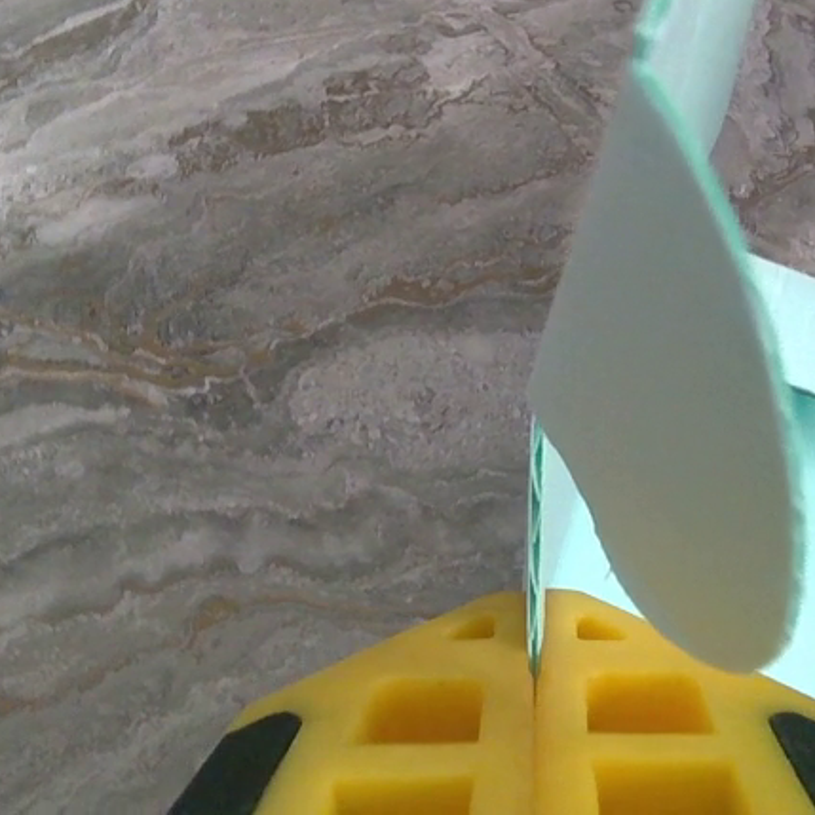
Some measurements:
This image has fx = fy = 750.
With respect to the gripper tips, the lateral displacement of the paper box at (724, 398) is 14 mm to the right.
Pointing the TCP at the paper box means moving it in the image up.
